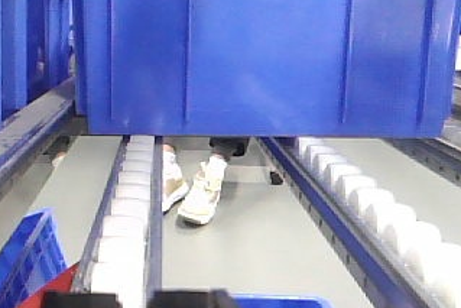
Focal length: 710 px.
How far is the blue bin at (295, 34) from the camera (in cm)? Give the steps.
True size ≈ 32.7 cm
Edge pixels: (75, 33), (456, 35)
Apparent size = √((456 − 75)² + (35 − 33)²) = 381 px
Distance = focal length × true size / apparent size = 710 × 32.7 / 381 = 60.9 cm
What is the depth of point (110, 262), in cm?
32.1
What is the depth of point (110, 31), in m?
0.626
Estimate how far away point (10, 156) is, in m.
0.464
